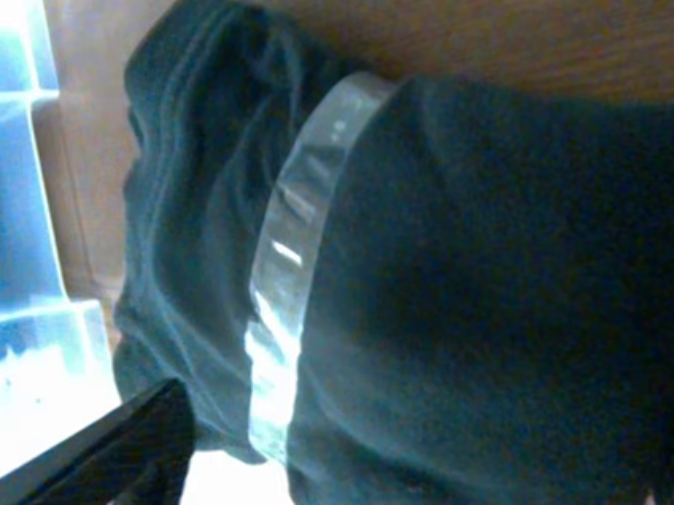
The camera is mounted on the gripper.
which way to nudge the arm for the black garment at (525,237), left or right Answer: right
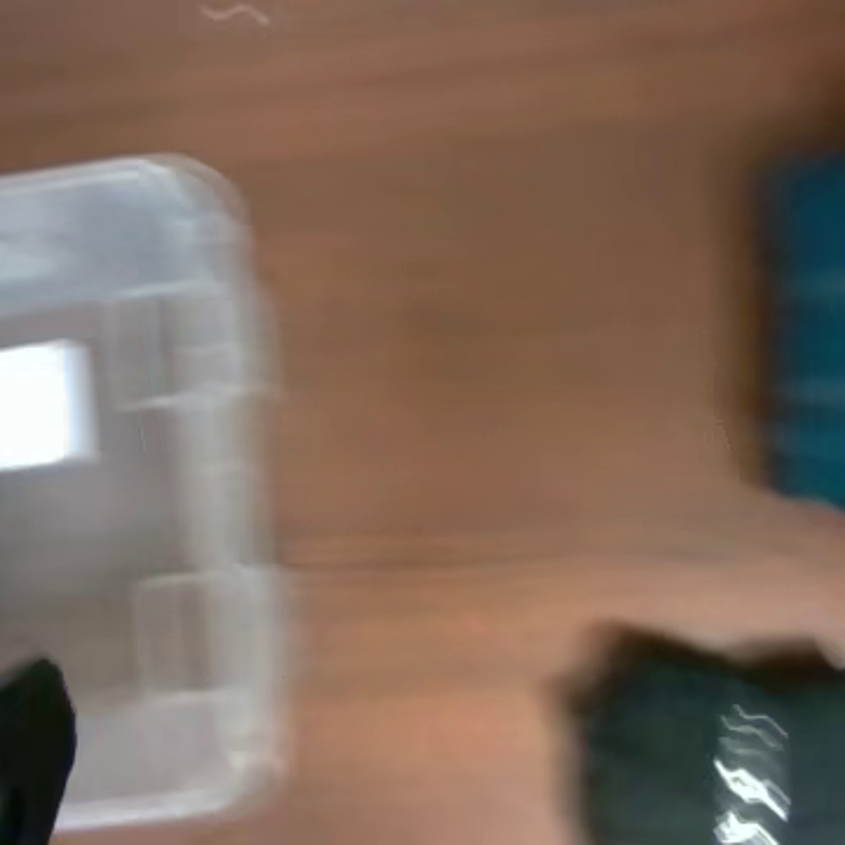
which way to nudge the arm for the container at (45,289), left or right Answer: left
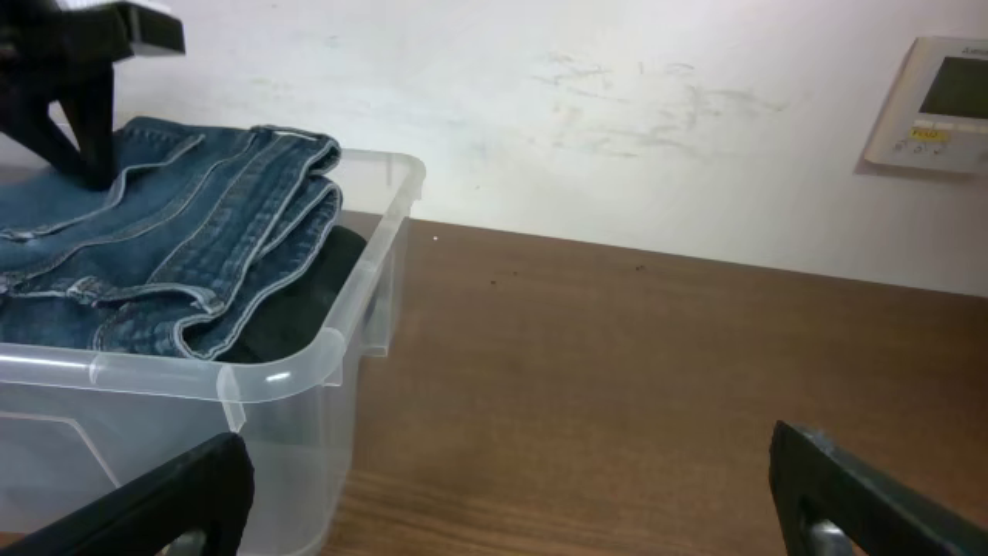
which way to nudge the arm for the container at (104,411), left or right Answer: left
